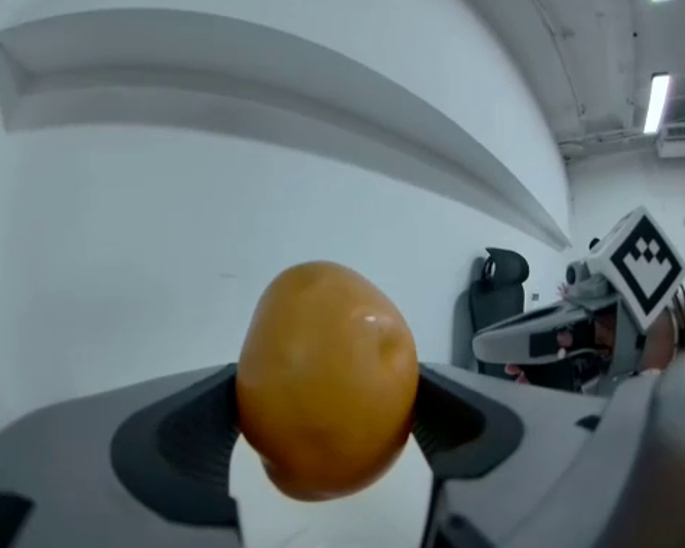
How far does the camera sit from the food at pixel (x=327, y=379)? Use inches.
2.2
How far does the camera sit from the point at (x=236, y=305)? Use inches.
15.9
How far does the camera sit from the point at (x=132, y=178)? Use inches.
10.8
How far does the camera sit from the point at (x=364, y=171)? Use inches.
21.0
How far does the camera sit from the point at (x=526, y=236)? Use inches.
52.3
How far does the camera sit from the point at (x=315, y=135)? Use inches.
17.8
